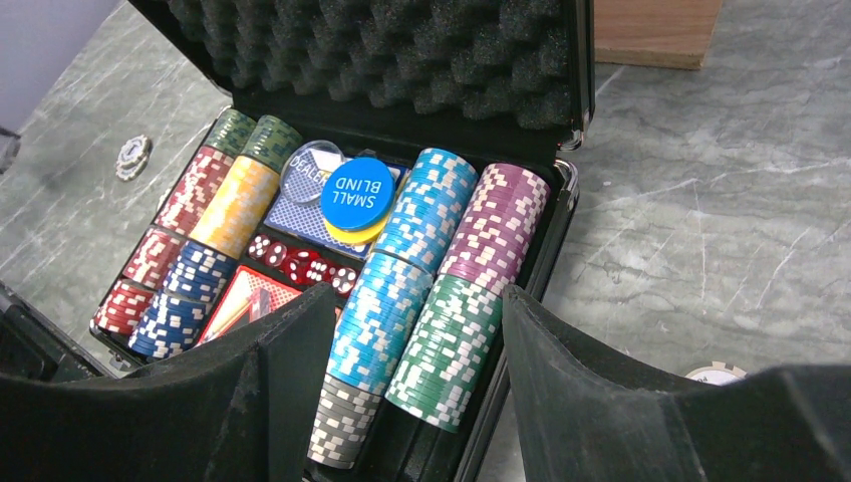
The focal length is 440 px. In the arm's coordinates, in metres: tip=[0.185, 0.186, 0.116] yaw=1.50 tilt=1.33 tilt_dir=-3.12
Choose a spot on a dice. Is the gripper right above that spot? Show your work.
Dice: pixel (344, 278)
Where the gripper would land: (472, 336)
Error right in the image ≈ -0.082 m
Error up in the image ≈ 0.044 m
Image right, in the arm's axes = (cos(yaw), sin(yaw)) = (cos(1.50), sin(1.50)) = (0.071, 0.997)
Image up, in the arm's axes = (-sin(yaw), cos(yaw)) = (-0.997, 0.071)
Move = error right · image right + error up · image up = -0.082 · (0.071, 0.997) + 0.044 · (-0.997, 0.071) = (-0.050, -0.079) m
Goal = tip + move = (0.185, 0.186) + (-0.050, -0.079) = (0.135, 0.107) m
Length of the move = √((-0.050)² + (-0.079)²) = 0.093 m
Lined up (within 0.02 m)? 0.093 ≥ 0.02, so no
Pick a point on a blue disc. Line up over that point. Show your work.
Blue disc: pixel (358, 190)
Where the gripper would land: (472, 336)
Error right in the image ≈ -0.069 m
Error up in the image ≈ 0.096 m
Image right, in the arm's axes = (cos(yaw), sin(yaw)) = (cos(1.50), sin(1.50)) = (0.071, 0.997)
Image up, in the arm's axes = (-sin(yaw), cos(yaw)) = (-0.997, 0.071)
Move = error right · image right + error up · image up = -0.069 · (0.071, 0.997) + 0.096 · (-0.997, 0.071) = (-0.101, -0.062) m
Goal = tip + move = (0.185, 0.186) + (-0.101, -0.062) = (0.084, 0.124) m
Length of the move = √((-0.101)² + (-0.062)²) = 0.119 m
Already lined up (within 0.02 m)? 0.119 ≥ 0.02, so no
